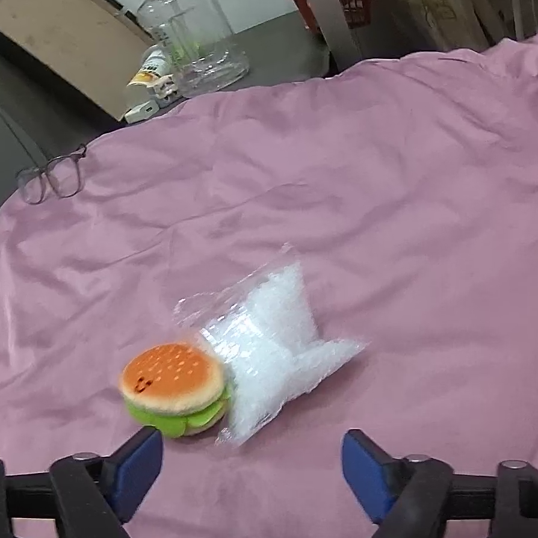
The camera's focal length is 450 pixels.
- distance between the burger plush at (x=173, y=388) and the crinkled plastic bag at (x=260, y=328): 5 centimeters.
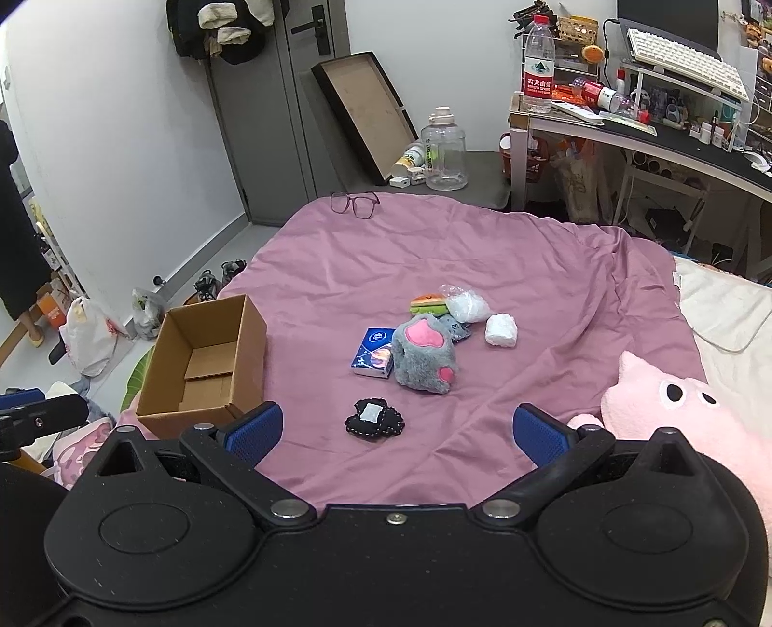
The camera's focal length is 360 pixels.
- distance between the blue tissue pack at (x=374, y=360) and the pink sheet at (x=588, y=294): 37 centimeters.
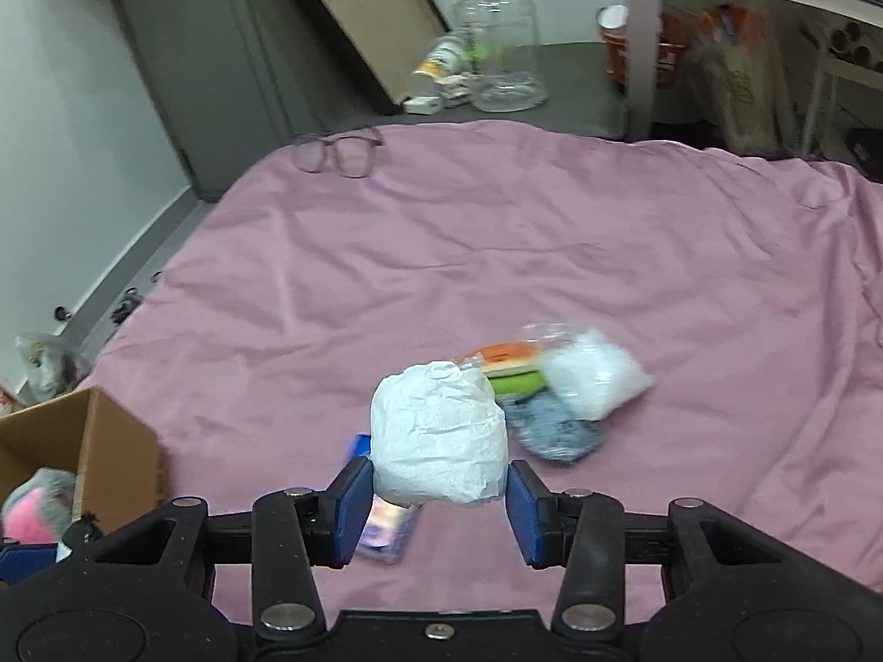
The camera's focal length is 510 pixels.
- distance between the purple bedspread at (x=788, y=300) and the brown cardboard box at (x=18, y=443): 65 centimeters.
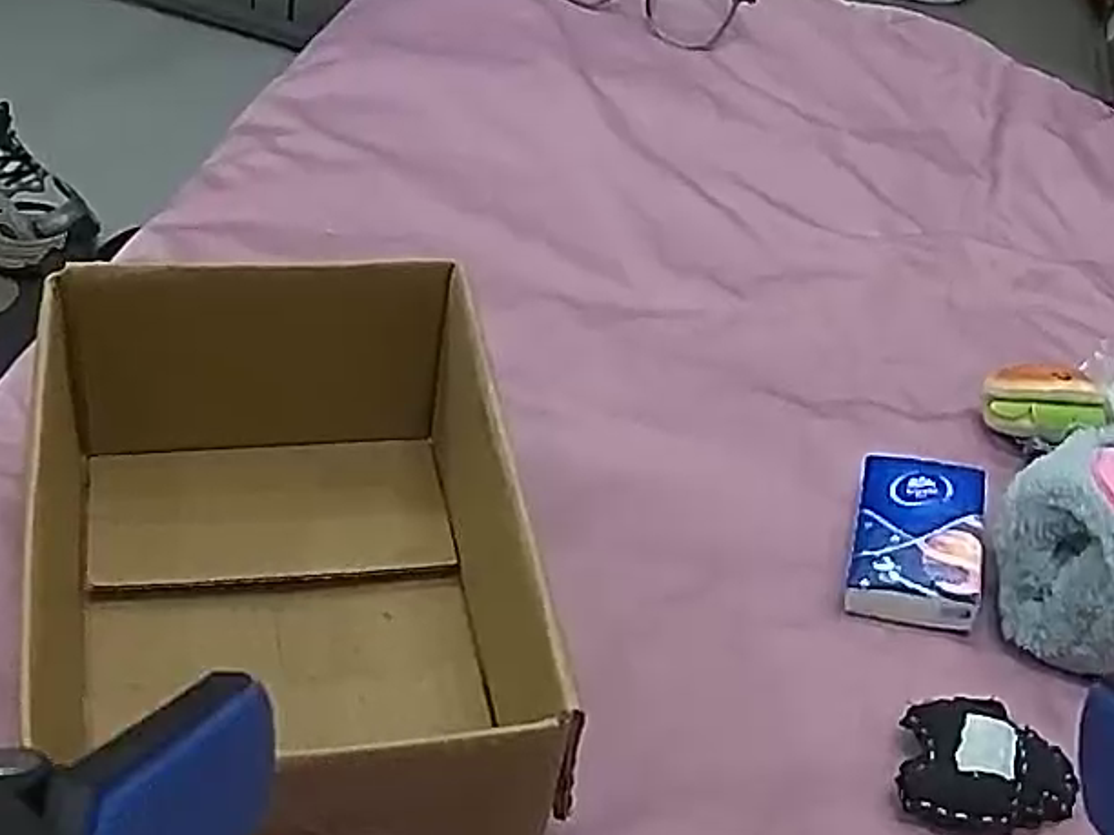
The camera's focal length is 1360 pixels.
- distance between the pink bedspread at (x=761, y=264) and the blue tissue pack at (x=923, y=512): 19 centimeters.
